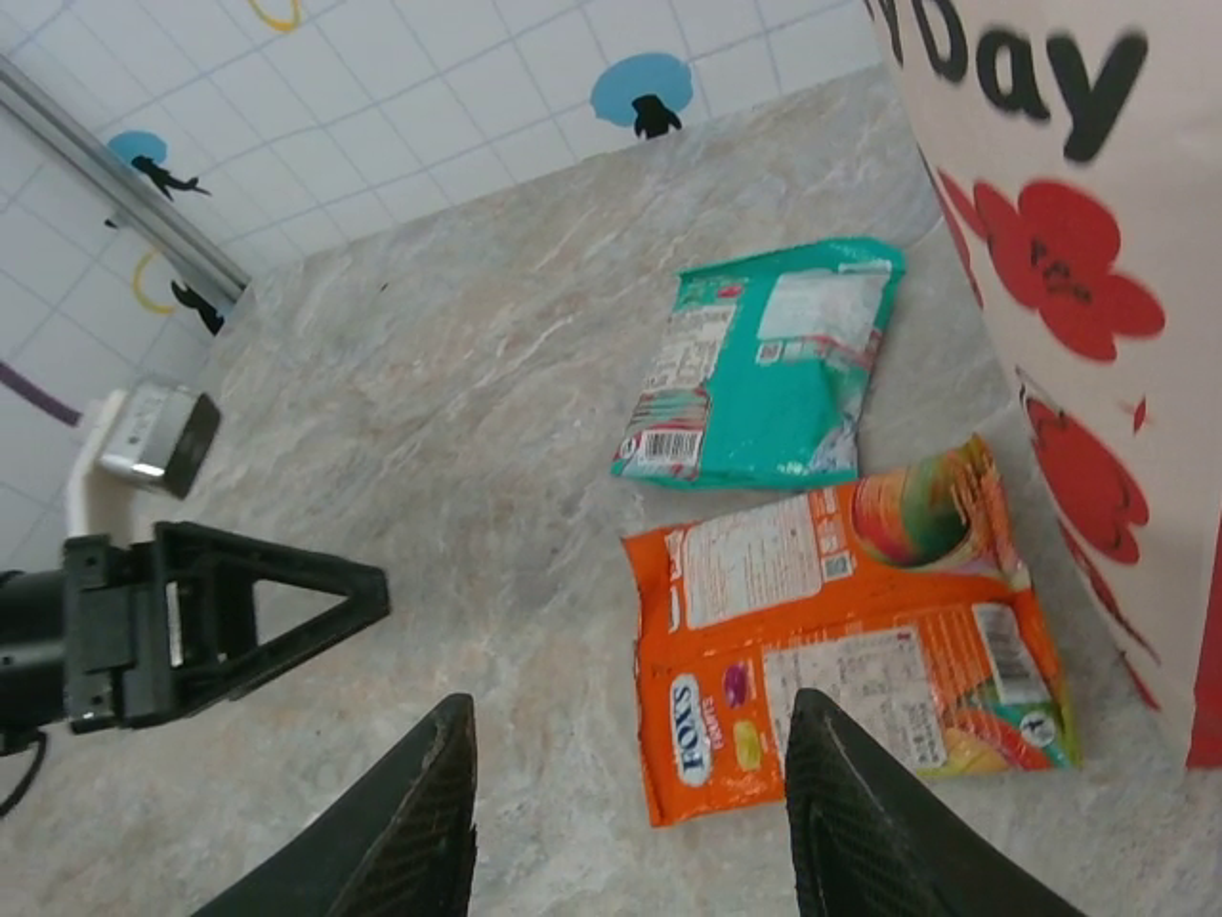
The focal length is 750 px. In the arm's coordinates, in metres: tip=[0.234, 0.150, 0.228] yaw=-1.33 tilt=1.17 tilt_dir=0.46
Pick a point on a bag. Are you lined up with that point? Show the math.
Bag: at (1068, 287)
Going straight down, the gripper lands: below the image
Gap right in the image: about 0.073 m
Gap up in the image: about 0.071 m
Image right, in the arm's axes = (cos(yaw), sin(yaw)) = (cos(-1.33), sin(-1.33)) = (0.238, -0.971)
Image up, in the arm's axes = (-sin(yaw), cos(yaw)) = (0.971, 0.238)
Move = gap right * image right + gap up * image up = 0.073 * (0.238, -0.971) + 0.071 * (0.971, 0.238) = (0.086, -0.054) m
Target = tip + move = (0.234, 0.150) + (0.086, -0.054) = (0.320, 0.096) m
Distance to move = sqrt(0.086^2 + (-0.054)^2) = 0.102 m
Lined up (within 0.02 m)? 0.102 >= 0.02, so no
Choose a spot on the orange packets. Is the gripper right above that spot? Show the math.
Orange packets: at (839, 640)
Going straight down, the gripper lands: below the image
Gap right in the image: about -0.007 m
Gap up in the image: about 0.089 m
Image right, in the arm's axes = (cos(yaw), sin(yaw)) = (cos(-1.33), sin(-1.33)) = (0.238, -0.971)
Image up, in the arm's axes = (-sin(yaw), cos(yaw)) = (0.971, 0.238)
Move = gap right * image right + gap up * image up = -0.007 * (0.238, -0.971) + 0.089 * (0.971, 0.238) = (0.085, 0.028) m
Target = tip + move = (0.234, 0.150) + (0.085, 0.028) = (0.319, 0.178) m
Distance to move = sqrt(0.085^2 + 0.028^2) = 0.089 m
Lined up (within 0.02 m)? 0.089 >= 0.02, so no
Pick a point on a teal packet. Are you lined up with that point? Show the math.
Teal packet: at (774, 363)
Going straight down, the gripper lands: below the image
Gap right in the image: about -0.013 m
Gap up in the image: about 0.236 m
Image right, in the arm's axes = (cos(yaw), sin(yaw)) = (cos(-1.33), sin(-1.33)) = (0.238, -0.971)
Image up, in the arm's axes = (-sin(yaw), cos(yaw)) = (0.971, 0.238)
Move = gap right * image right + gap up * image up = -0.013 * (0.238, -0.971) + 0.236 * (0.971, 0.238) = (0.226, 0.069) m
Target = tip + move = (0.234, 0.150) + (0.226, 0.069) = (0.460, 0.219) m
Distance to move = sqrt(0.226^2 + 0.069^2) = 0.236 m
Lined up (within 0.02 m)? 0.236 >= 0.02, so no
